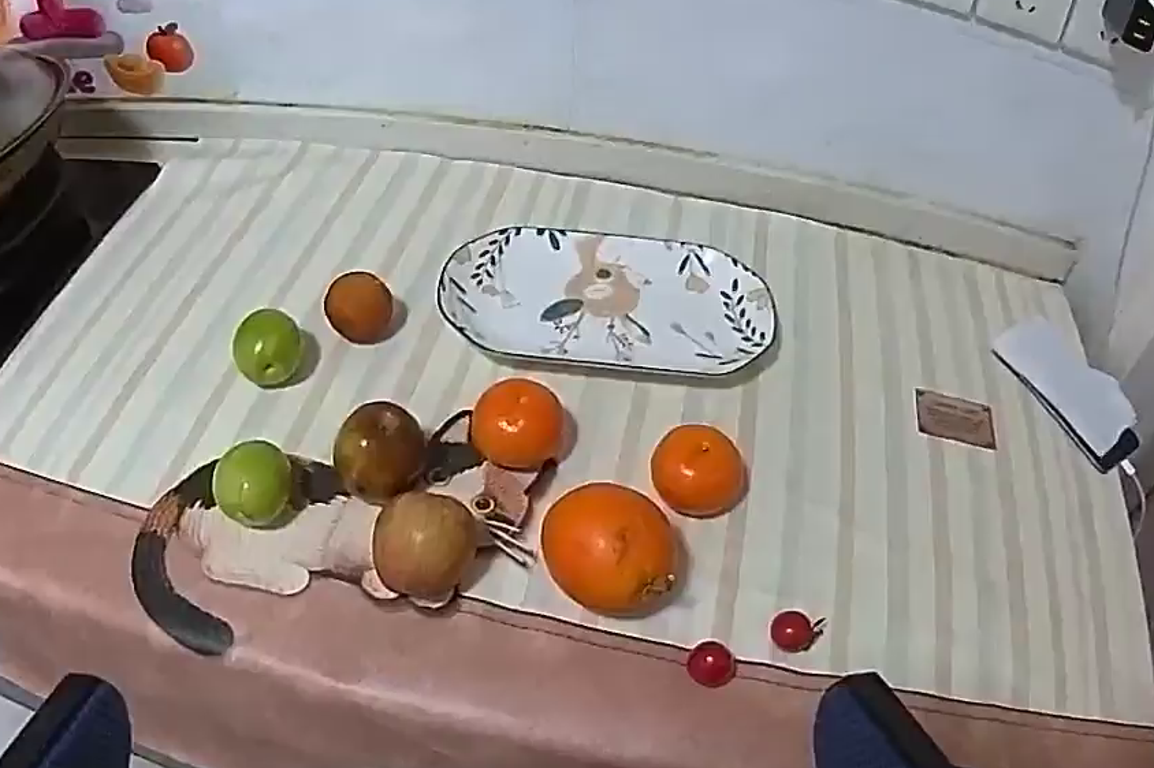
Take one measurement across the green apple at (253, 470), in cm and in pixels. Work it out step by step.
Actual size: about 5.8 cm
Edges: (253, 440), (253, 526)
Size in pixels = 526 - 440 = 86 px
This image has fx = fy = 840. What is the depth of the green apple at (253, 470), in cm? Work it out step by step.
Depth = focal length * actual size / size in pixels = 840 * 5.8 / 86 = 56.7 cm
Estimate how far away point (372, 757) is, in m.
0.547
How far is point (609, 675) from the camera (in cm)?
49.5
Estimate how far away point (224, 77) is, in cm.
84.3
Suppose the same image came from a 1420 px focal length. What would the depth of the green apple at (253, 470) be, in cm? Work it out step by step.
Depth = focal length * actual size / size in pixels = 1420 * 5.8 / 86 = 95.8 cm
